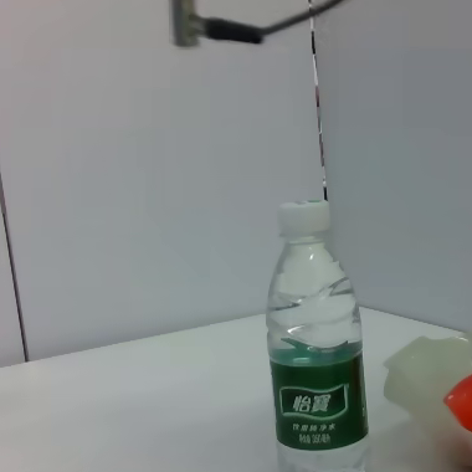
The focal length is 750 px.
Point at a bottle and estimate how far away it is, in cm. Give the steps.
Pixel: (312, 309)
Edges: (269, 350), (361, 344)
Size in the image = sqrt((361 - 269)^2 + (350 - 344)^2) = 92 px
Physical size ≈ 5.7 cm
Depth = focal length * physical size / size in the image = 750 * 5.7 / 92 = 46.5 cm
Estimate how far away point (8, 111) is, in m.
0.835
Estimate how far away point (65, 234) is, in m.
0.884
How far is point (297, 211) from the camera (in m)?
0.453
